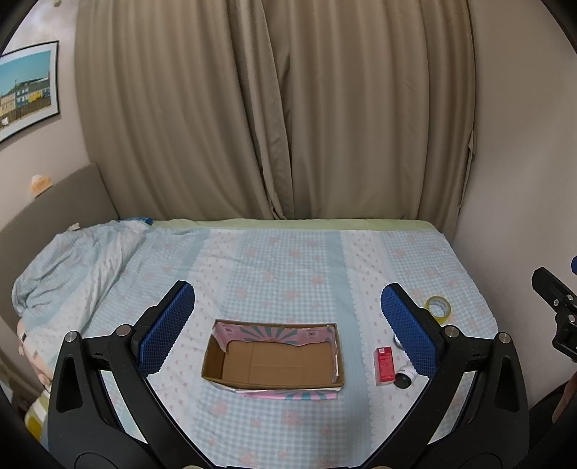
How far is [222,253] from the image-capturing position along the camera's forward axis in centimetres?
88.4

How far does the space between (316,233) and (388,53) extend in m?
0.83

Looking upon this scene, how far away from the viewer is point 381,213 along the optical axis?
101.1cm

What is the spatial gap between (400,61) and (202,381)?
1262 mm

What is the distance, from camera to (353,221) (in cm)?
103.7

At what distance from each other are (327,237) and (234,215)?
0.49 metres

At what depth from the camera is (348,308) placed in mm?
612

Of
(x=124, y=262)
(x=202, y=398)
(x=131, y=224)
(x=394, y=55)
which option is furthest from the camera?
(x=131, y=224)

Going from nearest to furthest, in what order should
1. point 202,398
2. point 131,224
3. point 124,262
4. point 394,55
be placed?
point 202,398 → point 394,55 → point 124,262 → point 131,224

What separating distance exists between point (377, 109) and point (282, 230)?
2.188ft

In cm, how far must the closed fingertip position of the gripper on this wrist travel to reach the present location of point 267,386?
35.5

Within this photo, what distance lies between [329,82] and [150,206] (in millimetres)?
1184

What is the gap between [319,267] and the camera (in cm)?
78.3

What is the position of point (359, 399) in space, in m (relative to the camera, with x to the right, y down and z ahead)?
(0.155, 0.381, 0.366)

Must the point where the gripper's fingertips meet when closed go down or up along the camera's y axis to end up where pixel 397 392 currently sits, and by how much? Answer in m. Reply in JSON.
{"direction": "down", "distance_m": 0.341}

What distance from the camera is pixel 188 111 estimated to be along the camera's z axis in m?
0.88

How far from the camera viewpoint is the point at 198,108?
2.835 feet

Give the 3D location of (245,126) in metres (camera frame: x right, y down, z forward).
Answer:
(-0.189, -0.435, 0.890)

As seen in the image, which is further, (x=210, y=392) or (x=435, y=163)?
(x=435, y=163)

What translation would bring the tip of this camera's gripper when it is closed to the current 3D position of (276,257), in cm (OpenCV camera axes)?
(-4.9, 8.1, 71.5)

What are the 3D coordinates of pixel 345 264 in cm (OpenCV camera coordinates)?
(20.2, 13.6, 78.2)

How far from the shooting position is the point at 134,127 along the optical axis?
3.066ft

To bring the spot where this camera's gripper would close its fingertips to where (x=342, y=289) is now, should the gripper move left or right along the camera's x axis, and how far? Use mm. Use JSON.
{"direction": "right", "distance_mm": 169}

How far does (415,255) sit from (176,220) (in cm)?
121.4

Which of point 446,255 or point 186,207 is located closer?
point 446,255

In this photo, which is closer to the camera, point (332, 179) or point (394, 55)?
point (394, 55)

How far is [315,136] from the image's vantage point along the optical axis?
0.92m
